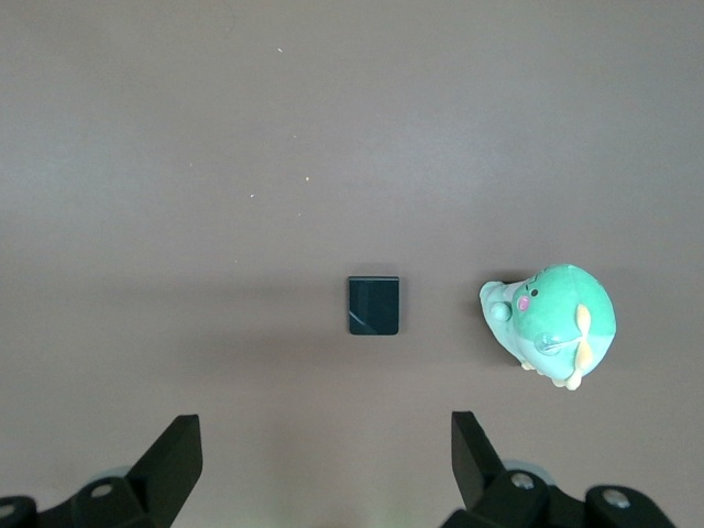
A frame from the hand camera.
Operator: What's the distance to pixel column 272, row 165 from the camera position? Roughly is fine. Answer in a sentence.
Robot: It's 60 centimetres away.
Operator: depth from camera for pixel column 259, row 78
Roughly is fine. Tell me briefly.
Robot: Approximately 58 centimetres.
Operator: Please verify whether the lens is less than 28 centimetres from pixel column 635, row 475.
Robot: No
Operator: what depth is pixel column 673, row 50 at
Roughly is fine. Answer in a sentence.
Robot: I'd say 54 centimetres.
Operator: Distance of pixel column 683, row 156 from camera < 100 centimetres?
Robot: Yes
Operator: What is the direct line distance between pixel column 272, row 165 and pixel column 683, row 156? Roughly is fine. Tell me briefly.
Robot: Approximately 55 centimetres.
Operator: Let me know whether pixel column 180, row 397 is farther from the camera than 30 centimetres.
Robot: Yes
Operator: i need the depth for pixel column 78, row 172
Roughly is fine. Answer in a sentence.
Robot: It's roughly 61 centimetres from the lens.
